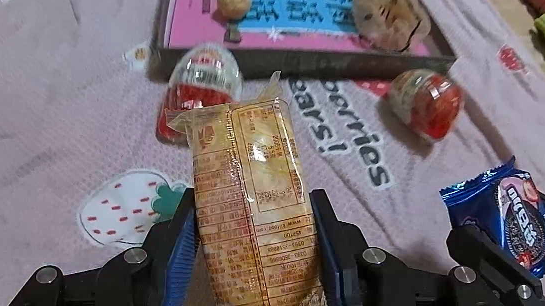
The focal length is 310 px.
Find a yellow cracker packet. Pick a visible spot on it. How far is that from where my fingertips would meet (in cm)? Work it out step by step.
Where the fingertips would meet: at (257, 197), depth ~ 13.1 cm
Yellow cracker packet: at (253, 199), depth ~ 10.1 cm
Ahead = object depth - fingertip depth = 10.1 - 13.1 = -3.0 cm
Right of the fingertips ~ -0.1 cm
Down from the fingertips ~ -0.7 cm
Total distance = sqrt(ahead**2 + right**2 + down**2) = sqrt((-3.0)**2 + (-0.1)**2 + (-0.7)**2) = 3.1 cm
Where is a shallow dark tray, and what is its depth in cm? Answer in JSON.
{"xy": [313, 64], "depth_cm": 27.1}
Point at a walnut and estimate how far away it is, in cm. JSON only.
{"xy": [234, 2], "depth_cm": 29.3}
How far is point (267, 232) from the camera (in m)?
0.10
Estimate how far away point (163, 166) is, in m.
0.21
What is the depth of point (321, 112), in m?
0.26
